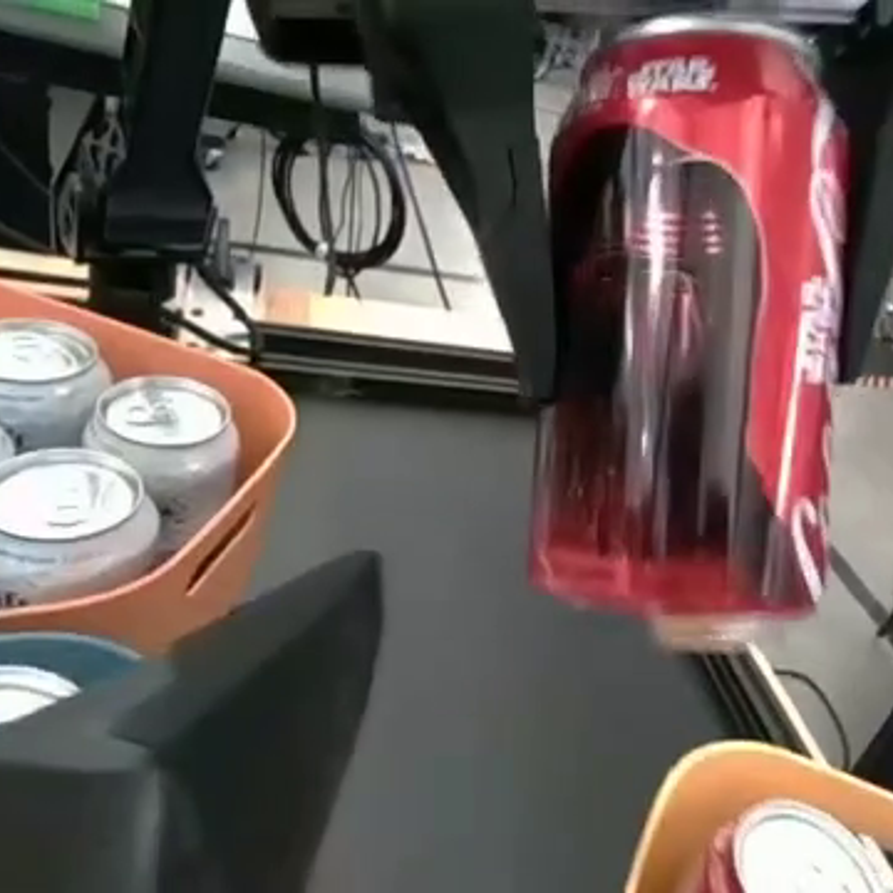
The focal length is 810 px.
the red can lateral side relative to the gripper - Right.
the red can forward separation from the gripper tips along the gripper's pointing direction - 6 cm.
